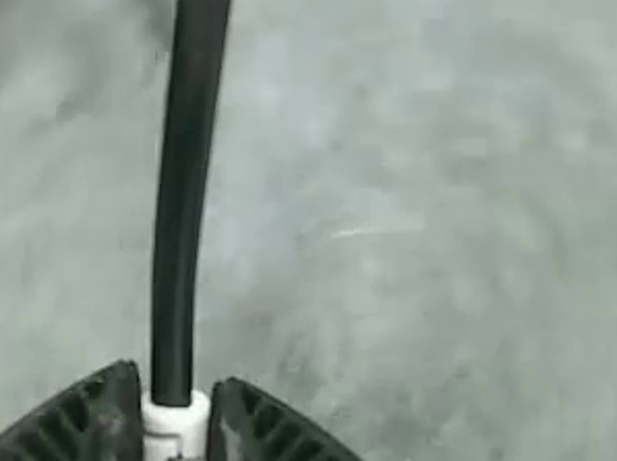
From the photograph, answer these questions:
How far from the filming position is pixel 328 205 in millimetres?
179

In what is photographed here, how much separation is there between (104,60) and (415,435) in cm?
9.6

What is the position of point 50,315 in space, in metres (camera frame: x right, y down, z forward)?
(-0.046, 0.015, 0.163)

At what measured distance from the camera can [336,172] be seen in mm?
179

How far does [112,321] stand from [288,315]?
34 millimetres

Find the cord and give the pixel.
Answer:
[191,67]

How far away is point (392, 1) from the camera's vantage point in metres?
0.178

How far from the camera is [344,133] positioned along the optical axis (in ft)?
0.584

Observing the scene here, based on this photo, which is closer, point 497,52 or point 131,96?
point 131,96

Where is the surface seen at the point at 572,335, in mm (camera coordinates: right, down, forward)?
(56, 22, 202)

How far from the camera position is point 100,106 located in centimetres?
16.1

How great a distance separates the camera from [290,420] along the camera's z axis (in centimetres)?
11.9

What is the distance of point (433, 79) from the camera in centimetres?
18.3

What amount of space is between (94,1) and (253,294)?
0.198 ft

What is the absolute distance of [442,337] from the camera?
0.627 feet
